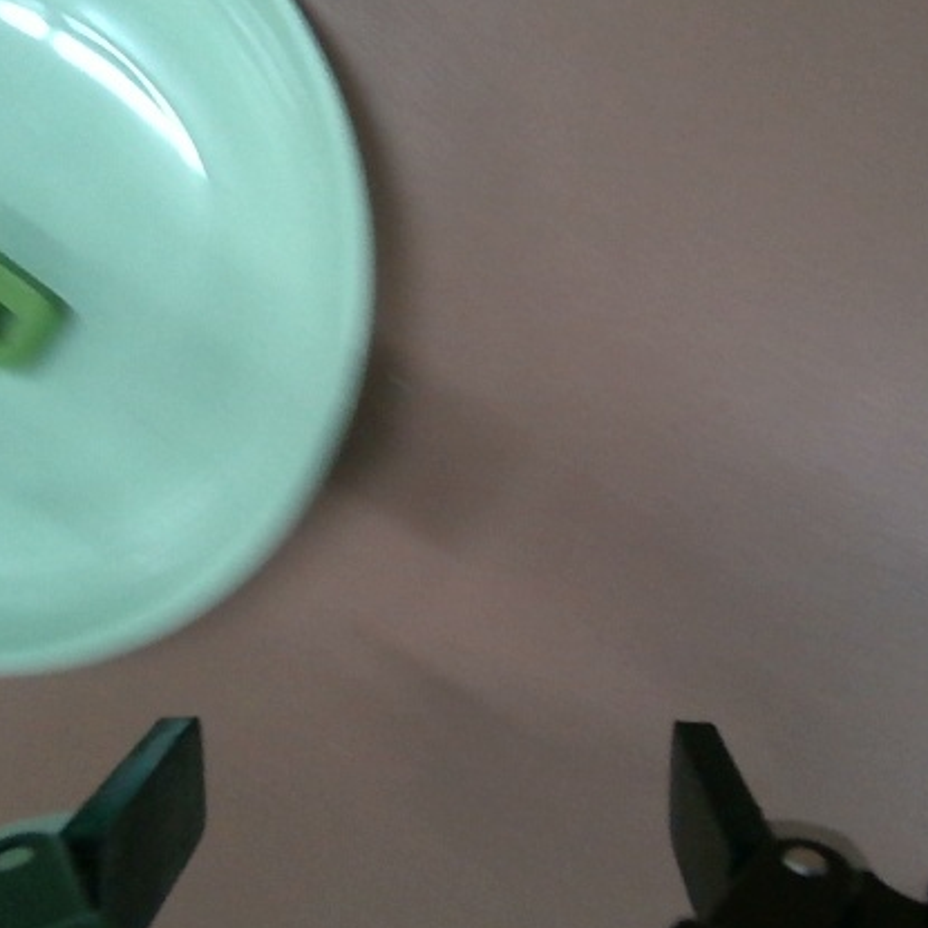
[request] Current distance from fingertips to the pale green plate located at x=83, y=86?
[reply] about 0.172m
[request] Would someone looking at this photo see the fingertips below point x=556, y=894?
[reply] no
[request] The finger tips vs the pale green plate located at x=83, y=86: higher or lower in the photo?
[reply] lower
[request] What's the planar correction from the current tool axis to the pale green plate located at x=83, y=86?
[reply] left by 0.084m; up by 0.143m
